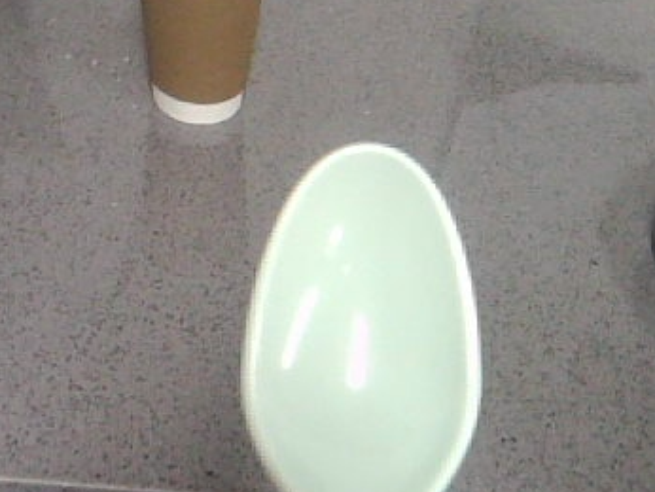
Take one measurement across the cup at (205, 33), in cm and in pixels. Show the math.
Actual size ≈ 6.7 cm
Edge pixels: (144, 33), (256, 33)
Apparent size = 256 − 144 = 112 px
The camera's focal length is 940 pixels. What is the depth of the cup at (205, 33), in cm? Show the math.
Distance from the camera = focal length × actual size ÷ apparent size = 940 × 6.7 ÷ 112 = 56.2 cm
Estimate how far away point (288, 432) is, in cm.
9.6
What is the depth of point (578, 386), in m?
0.48
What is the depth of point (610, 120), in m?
0.69
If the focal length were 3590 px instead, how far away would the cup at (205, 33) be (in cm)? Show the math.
Distance from the camera = focal length × actual size ÷ apparent size = 3590 × 6.7 ÷ 112 = 214.8 cm
